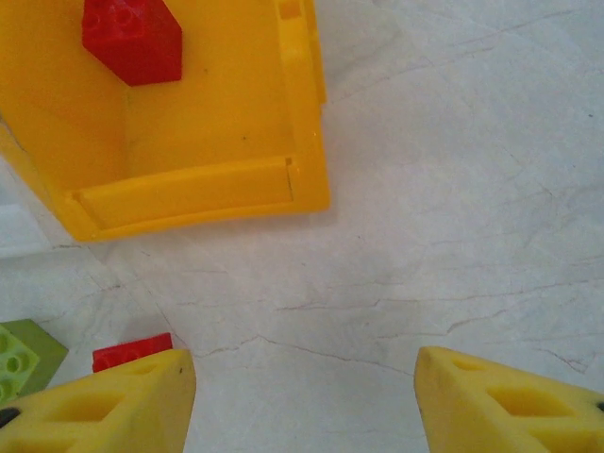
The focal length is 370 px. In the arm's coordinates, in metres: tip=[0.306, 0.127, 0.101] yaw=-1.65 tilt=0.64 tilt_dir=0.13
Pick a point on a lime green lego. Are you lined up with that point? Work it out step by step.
Lime green lego: pixel (24, 359)
Going straight down, the gripper lands at: (330, 329)
Gap right in the image ≈ -0.149 m
Gap up in the image ≈ -0.015 m
Image right, in the arm's axes = (cos(yaw), sin(yaw)) = (cos(-1.65), sin(-1.65)) = (-0.079, -0.997)
Image up, in the arm's axes = (-sin(yaw), cos(yaw)) = (0.997, -0.079)
Move = gap right · image right + gap up · image up = -0.149 · (-0.079, -0.997) + (-0.015) · (0.997, -0.079) = (-0.003, 0.150) m
New position = tip + move = (0.306, 0.127) + (-0.003, 0.150) = (0.303, 0.277) m
Length of the move = √((-0.003)² + 0.150²) = 0.150 m
Lined up (within 0.02 m)? 0.150 ≥ 0.02, so no
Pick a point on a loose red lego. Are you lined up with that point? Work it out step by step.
Loose red lego: pixel (132, 351)
Going straight down, the gripper lands at: (330, 329)
Gap right in the image ≈ -0.093 m
Gap up in the image ≈ -0.009 m
Image right, in the arm's axes = (cos(yaw), sin(yaw)) = (cos(-1.65), sin(-1.65)) = (-0.079, -0.997)
Image up, in the arm's axes = (-sin(yaw), cos(yaw)) = (0.997, -0.079)
Move = gap right · image right + gap up · image up = -0.093 · (-0.079, -0.997) + (-0.009) · (0.997, -0.079) = (-0.002, 0.093) m
New position = tip + move = (0.306, 0.127) + (-0.002, 0.093) = (0.304, 0.220) m
Length of the move = √((-0.002)² + 0.093²) = 0.093 m
Lined up (within 0.02 m)? 0.093 ≥ 0.02, so no
